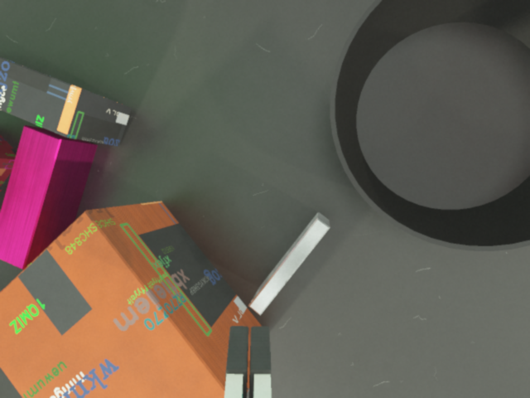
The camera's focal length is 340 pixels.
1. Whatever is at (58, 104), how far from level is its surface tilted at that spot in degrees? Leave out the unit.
0
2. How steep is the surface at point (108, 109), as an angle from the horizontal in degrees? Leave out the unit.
90
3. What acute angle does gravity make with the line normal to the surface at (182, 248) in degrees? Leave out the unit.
90
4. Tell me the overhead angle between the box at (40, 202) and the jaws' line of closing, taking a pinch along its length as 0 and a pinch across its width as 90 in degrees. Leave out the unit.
72
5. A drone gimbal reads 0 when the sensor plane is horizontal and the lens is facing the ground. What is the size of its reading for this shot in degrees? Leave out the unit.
10
